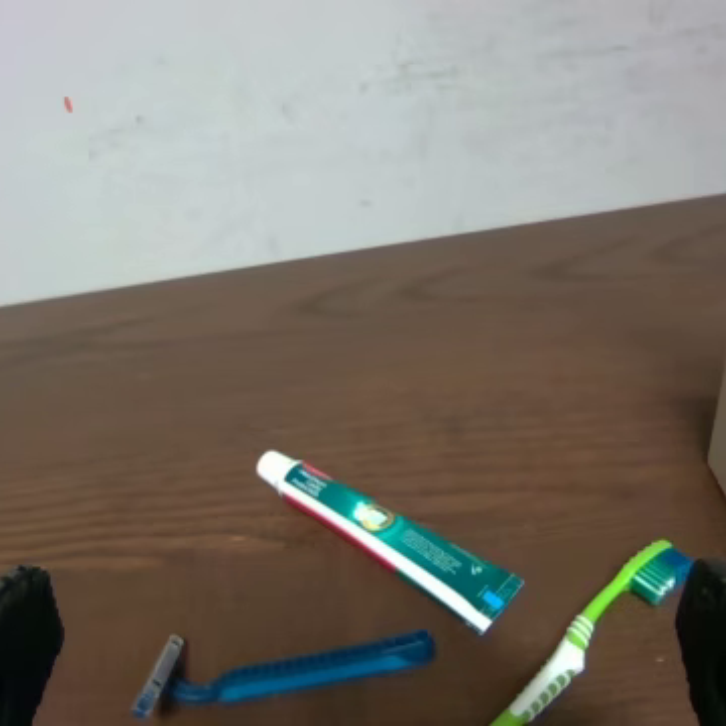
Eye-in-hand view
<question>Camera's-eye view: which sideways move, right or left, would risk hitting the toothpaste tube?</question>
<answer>right</answer>
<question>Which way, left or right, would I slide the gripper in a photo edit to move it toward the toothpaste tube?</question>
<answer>right</answer>
